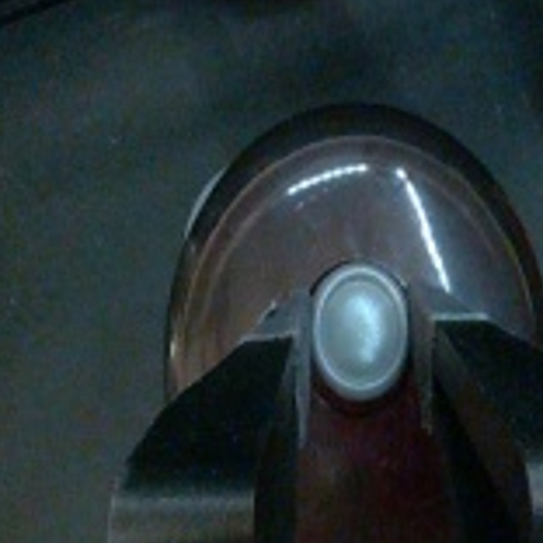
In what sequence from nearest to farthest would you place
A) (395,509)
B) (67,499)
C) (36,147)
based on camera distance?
(395,509), (67,499), (36,147)

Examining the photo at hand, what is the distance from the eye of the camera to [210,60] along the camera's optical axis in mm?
294

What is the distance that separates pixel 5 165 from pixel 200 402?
249 mm

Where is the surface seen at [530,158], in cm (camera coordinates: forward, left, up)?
(23.9, -11.9, 3.9)

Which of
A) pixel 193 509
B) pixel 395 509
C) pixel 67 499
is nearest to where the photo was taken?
pixel 193 509

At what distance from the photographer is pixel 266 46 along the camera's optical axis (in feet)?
0.951

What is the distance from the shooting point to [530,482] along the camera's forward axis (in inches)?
2.71

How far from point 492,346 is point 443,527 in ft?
0.156

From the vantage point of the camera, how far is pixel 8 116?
31.0cm

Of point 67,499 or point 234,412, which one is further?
point 67,499

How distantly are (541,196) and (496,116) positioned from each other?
0.037 metres

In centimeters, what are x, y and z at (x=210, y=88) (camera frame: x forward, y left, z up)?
(28.8, 3.1, 7.2)

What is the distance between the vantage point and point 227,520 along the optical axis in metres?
0.073

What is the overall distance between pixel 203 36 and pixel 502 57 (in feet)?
0.519

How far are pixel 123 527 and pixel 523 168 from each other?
22.1cm

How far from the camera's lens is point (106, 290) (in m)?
0.263

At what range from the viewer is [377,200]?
0.140m

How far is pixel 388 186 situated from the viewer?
0.141m

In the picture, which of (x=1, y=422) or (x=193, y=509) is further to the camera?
(x=1, y=422)

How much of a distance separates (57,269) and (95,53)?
98 mm

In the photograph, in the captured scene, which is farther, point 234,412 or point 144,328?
point 144,328

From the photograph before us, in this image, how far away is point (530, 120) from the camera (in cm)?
24.5

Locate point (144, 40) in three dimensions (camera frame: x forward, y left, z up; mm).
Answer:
(308, 70, 96)
